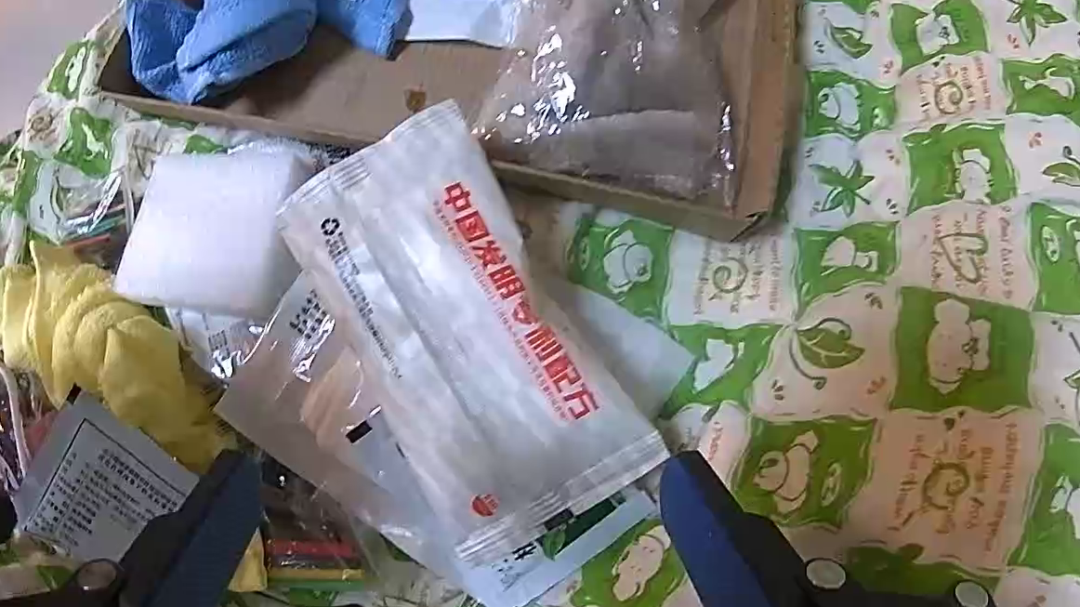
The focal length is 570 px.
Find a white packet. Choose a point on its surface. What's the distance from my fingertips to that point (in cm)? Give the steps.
Where the fingertips would meet: at (468, 450), depth ≈ 12.9 cm
White packet: at (515, 428), depth ≈ 16.4 cm
Ahead = object depth − fingertip depth = 16.4 − 12.9 = 3.5 cm
Right of the fingertips ≈ 1.4 cm
Down from the fingertips ≈ 0.3 cm
Total distance = √(ahead² + right² + down²) = √(3.5² + 1.4² + 0.3²) = 3.8 cm
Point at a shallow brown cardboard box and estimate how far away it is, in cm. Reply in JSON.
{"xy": [335, 93], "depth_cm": 23.6}
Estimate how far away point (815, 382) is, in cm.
14.7
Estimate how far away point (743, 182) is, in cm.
18.5
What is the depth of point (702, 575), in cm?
8.5
